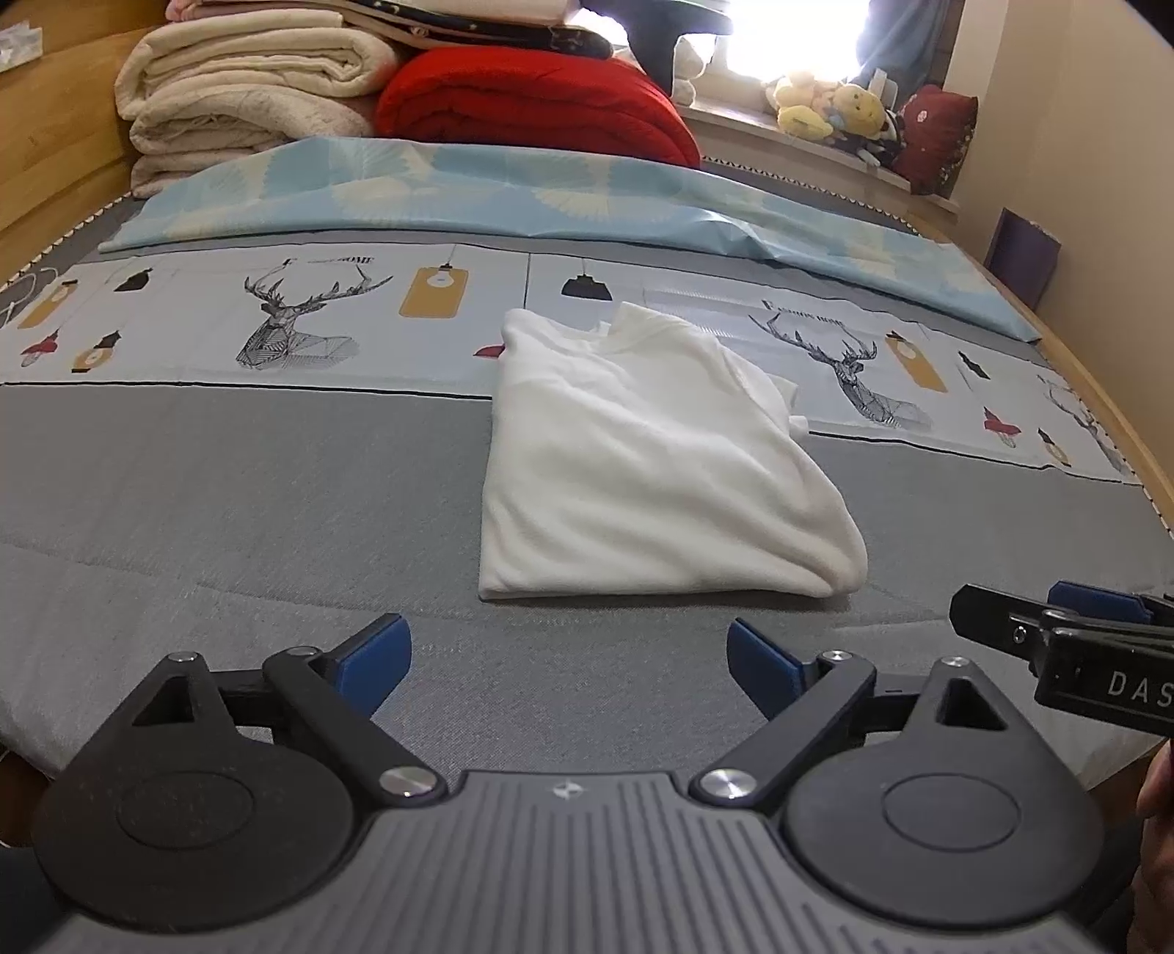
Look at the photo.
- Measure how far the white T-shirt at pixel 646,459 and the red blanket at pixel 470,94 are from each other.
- 75.2 cm
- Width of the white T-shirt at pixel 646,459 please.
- 20.9 cm
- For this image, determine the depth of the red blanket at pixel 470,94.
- 70.8 cm
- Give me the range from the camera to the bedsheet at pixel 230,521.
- 32.0 cm
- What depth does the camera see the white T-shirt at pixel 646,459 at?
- 34.6 cm
